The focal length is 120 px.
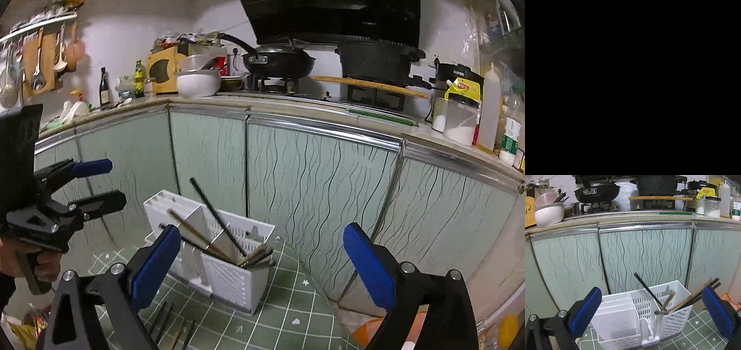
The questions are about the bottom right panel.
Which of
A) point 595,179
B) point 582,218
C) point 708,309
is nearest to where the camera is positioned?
point 708,309

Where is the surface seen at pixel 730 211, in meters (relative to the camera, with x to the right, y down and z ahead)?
(0.636, -0.338, 0.563)

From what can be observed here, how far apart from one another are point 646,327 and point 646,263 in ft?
1.271

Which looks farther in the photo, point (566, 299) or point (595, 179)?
point (595, 179)

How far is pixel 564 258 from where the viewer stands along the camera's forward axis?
581mm

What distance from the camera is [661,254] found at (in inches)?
23.15

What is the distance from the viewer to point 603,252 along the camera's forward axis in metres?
0.575

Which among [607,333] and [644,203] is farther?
[644,203]

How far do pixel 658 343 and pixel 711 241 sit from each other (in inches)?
21.59

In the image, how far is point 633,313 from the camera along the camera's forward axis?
9.55 inches

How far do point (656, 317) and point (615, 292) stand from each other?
0.474 metres

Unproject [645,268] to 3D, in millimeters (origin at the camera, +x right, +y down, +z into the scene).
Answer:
(63, 34, 623)

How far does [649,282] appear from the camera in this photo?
0.664 metres

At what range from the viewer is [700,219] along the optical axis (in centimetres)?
50.4

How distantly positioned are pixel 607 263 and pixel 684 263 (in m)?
0.403

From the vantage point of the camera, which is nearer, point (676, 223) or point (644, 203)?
point (676, 223)

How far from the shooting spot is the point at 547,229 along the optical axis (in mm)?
506

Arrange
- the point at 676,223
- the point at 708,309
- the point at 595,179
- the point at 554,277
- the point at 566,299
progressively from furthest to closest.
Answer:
the point at 595,179 > the point at 566,299 > the point at 554,277 > the point at 676,223 > the point at 708,309

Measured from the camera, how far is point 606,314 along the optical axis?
0.762ft

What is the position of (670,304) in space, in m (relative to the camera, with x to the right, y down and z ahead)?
(0.112, 0.133, 0.348)

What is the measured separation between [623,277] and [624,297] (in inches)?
14.23

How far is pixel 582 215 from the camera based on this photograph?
22.88 inches

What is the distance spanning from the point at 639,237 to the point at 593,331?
437mm
